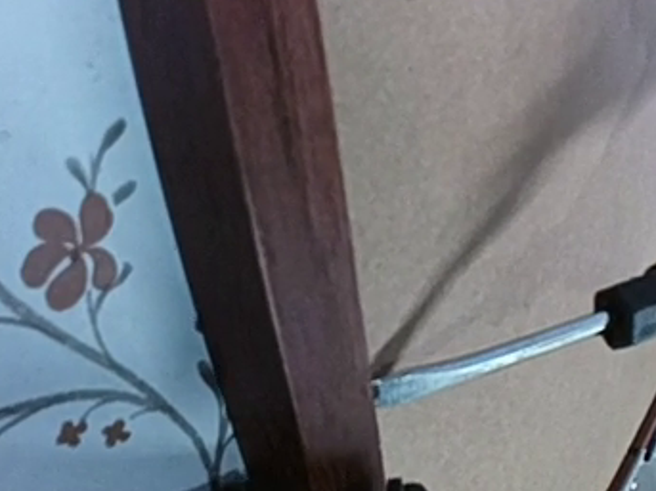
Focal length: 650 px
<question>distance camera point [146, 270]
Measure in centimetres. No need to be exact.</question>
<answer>The camera is 8 cm from point [146, 270].</answer>
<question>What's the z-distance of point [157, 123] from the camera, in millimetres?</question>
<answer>Maybe 70 mm.</answer>
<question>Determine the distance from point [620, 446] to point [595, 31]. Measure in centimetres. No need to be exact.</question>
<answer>It comes to 24 cm.</answer>
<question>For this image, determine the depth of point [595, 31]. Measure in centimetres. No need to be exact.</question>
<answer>I'd estimate 15 cm.</answer>
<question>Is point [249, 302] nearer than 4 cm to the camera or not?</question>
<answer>No</answer>
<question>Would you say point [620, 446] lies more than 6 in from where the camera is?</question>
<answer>Yes</answer>
